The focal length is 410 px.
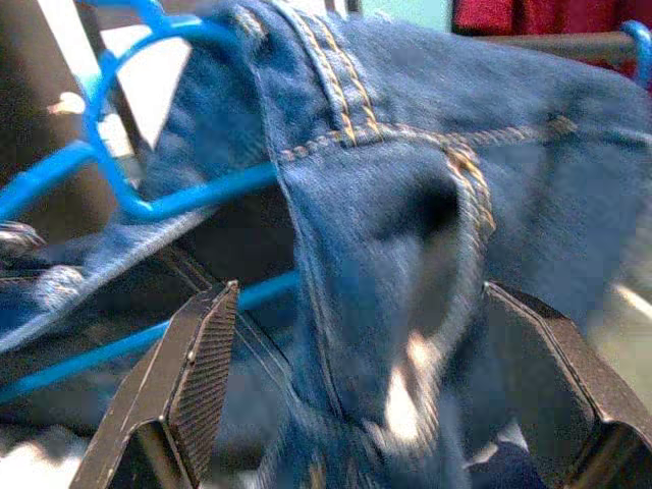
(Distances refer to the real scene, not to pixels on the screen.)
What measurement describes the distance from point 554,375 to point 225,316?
0.072 metres

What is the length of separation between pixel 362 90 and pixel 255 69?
0.110 ft

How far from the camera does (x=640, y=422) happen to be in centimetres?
6.6

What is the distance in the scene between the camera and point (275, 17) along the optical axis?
12.4 centimetres

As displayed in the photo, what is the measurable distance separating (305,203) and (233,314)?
37 mm

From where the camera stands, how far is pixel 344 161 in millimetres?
122

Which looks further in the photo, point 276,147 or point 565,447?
point 276,147

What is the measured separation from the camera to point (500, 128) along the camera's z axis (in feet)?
0.497

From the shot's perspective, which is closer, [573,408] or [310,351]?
[573,408]

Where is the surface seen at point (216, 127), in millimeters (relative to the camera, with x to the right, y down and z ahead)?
(-40, -40, 149)

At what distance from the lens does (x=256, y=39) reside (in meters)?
0.123

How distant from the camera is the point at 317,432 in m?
0.130

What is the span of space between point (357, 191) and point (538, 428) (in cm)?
7.2

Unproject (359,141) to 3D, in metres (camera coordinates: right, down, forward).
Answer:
(0.010, -0.029, 0.124)

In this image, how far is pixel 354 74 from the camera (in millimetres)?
128

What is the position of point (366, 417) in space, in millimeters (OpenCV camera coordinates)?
(12, 54, 124)

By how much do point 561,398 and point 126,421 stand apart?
0.078 metres

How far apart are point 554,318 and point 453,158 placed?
5.8cm

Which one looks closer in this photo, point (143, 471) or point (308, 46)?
point (143, 471)

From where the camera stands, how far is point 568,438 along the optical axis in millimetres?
74

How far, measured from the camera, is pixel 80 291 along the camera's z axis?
0.154 meters
